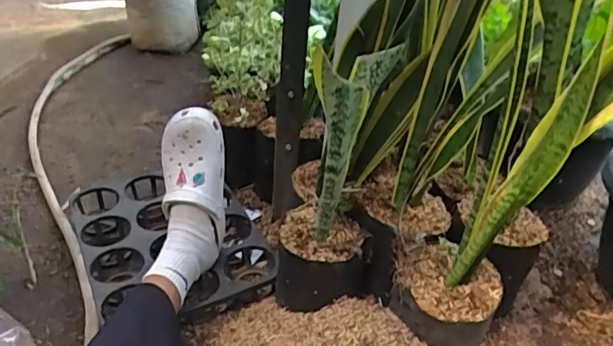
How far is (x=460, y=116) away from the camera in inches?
33.61

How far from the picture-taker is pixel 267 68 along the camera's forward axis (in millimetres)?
1252

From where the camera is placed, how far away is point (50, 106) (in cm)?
152.3

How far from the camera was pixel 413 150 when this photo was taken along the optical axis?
0.86 metres

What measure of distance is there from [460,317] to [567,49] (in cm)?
39.5

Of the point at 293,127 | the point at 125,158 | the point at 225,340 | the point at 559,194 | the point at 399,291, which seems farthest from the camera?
the point at 125,158

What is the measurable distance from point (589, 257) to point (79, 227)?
1045 mm

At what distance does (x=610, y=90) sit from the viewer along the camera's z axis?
564 mm

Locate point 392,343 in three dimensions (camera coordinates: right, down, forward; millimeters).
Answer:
(125, 248, 773)

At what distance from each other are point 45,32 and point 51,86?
0.48m

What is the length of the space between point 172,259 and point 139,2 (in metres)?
1.13

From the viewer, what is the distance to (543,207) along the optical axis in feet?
3.94

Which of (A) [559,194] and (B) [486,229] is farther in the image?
(A) [559,194]

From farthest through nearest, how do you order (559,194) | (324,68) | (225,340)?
(559,194) > (225,340) > (324,68)

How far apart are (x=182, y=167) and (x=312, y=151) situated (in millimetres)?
276

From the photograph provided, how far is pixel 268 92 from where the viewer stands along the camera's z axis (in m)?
1.27

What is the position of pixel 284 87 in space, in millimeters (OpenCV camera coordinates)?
(-40, -154, 952)

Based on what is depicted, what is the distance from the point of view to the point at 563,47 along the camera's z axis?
2.309ft

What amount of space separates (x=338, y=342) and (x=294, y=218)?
221mm

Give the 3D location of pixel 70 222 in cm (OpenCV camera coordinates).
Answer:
(-49.9, 10.3, 111.7)

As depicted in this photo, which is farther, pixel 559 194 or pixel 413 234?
pixel 559 194

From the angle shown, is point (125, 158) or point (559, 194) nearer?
point (559, 194)

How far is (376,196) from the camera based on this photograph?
0.92 meters
